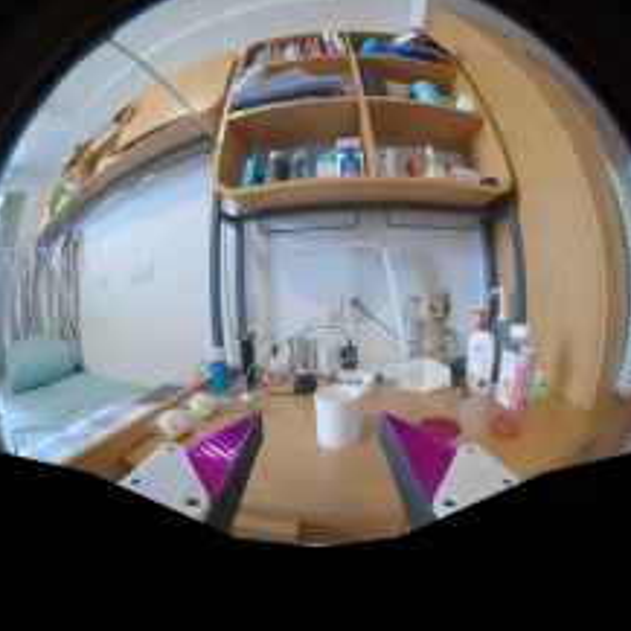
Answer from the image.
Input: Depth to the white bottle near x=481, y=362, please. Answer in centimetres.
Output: That's 52.6 cm.
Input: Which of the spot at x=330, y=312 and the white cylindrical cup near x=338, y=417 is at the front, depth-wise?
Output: the white cylindrical cup near x=338, y=417
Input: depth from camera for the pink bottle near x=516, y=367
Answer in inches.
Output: Around 11.0 in.
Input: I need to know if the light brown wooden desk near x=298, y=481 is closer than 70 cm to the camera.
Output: yes
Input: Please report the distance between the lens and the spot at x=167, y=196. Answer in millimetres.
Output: Roughly 875 mm from the viewpoint.
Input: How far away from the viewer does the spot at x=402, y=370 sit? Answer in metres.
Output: That's 0.589 m.
